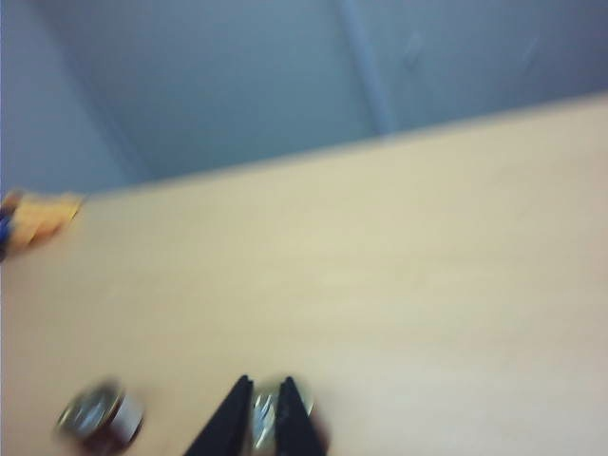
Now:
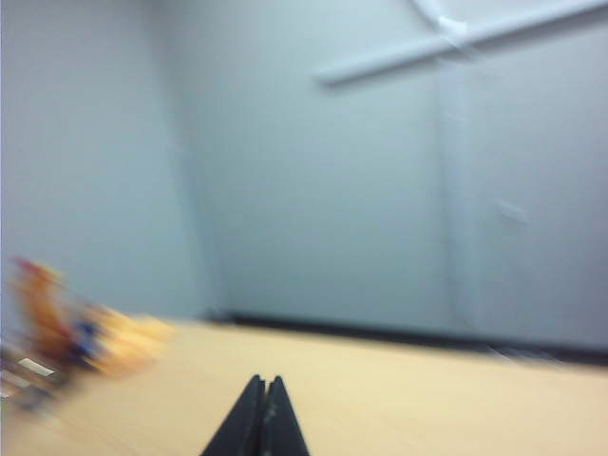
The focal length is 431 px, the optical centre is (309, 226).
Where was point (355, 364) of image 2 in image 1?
[263, 175]
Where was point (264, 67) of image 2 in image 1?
out of view
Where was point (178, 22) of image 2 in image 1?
out of view
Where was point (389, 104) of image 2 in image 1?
out of view
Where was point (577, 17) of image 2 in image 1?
out of view
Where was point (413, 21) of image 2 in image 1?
out of view
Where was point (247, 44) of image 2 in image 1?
out of view
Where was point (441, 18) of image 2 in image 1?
out of view
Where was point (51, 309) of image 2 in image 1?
out of view
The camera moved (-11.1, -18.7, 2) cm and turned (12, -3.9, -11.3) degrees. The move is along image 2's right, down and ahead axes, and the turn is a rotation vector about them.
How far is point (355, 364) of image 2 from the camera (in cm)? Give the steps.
Match in image 1: (263, 175)
Lens distortion: small
Corrected for the turn = (263, 175) rotated by (-12, 3.9, 11.3) degrees = (294, 260)
Shift in y = 260 - 364 = -104 px
Pixels from centre = 260 - 226 = 34 px
Depth = (focal length * move down - pixels from centre * move ahead) / shift = (431 * (-18.7) - 34 * 2) / (-104) = (-8059.7 - 68) / (-104) = -8127.7 / (-104) = 78.2 cm
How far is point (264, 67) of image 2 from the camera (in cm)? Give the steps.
Match in image 1: out of view, so can't triangulate
Depth by eye ≈ 157.7 cm
